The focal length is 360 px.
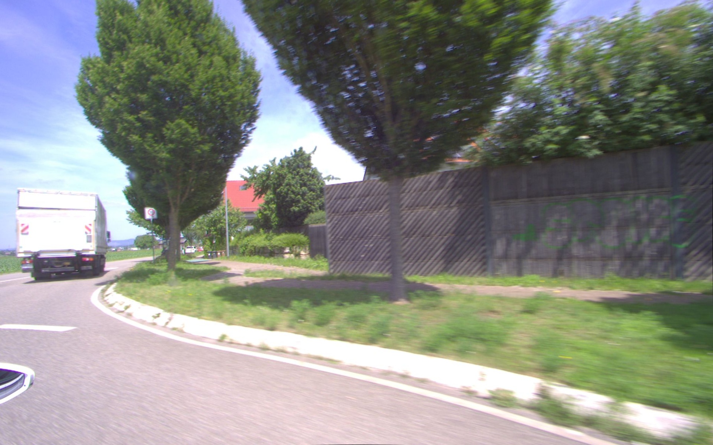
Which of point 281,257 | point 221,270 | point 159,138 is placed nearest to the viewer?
point 159,138

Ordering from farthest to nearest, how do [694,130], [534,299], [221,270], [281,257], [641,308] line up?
[281,257]
[221,270]
[694,130]
[534,299]
[641,308]

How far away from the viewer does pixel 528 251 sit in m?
9.34

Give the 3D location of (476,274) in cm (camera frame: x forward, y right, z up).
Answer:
(988, 323, -119)

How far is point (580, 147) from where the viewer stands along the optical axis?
8.47 m

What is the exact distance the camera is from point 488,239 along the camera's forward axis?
31.9ft

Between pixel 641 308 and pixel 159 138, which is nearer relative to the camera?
pixel 641 308

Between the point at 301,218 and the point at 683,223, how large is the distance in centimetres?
1765

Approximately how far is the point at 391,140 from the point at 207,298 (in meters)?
4.89

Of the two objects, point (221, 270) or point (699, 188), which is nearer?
point (699, 188)

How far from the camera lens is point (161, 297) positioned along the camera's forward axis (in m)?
7.82

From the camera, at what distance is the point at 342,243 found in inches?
459

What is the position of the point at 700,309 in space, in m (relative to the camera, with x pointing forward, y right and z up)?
(5.35, 5.05, -1.14)

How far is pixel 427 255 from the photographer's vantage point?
10.5 meters

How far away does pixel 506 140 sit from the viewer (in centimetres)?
952

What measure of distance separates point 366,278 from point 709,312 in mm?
7213

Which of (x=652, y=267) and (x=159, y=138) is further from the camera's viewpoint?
(x=159, y=138)

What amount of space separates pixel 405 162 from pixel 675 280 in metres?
6.88

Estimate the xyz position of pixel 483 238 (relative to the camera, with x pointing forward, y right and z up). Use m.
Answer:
(9.84, 3.41, -0.23)

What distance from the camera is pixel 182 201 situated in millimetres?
10782

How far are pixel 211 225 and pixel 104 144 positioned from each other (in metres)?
34.9

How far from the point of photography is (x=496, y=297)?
6.73 metres

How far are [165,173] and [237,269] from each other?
841cm
